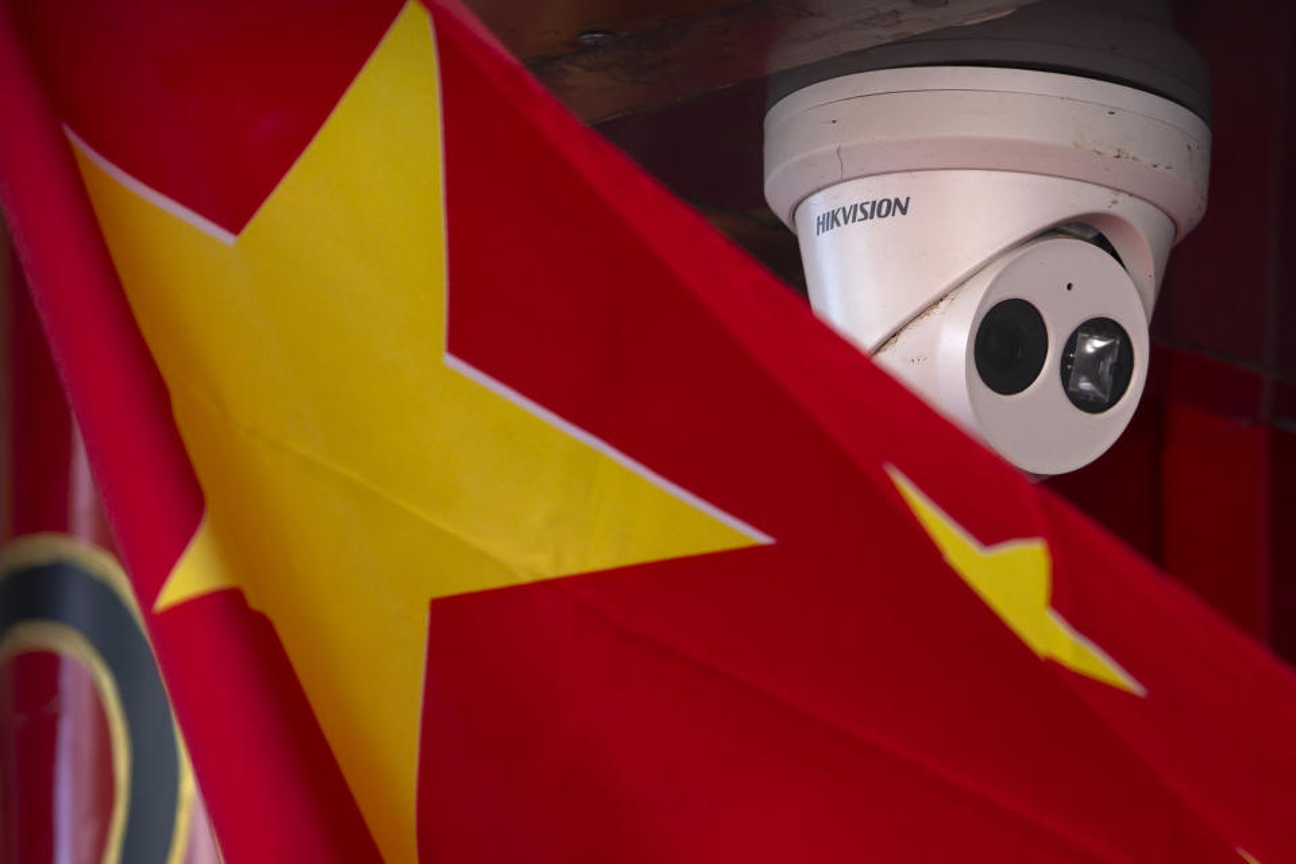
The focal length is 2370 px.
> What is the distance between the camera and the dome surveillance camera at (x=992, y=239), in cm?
around 66.2 centimetres
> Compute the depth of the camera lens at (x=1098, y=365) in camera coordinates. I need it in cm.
around 68.1 centimetres
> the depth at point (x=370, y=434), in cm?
around 49.6 centimetres
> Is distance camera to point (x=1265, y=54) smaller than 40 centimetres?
no
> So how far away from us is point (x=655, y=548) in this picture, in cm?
around 51.9 centimetres
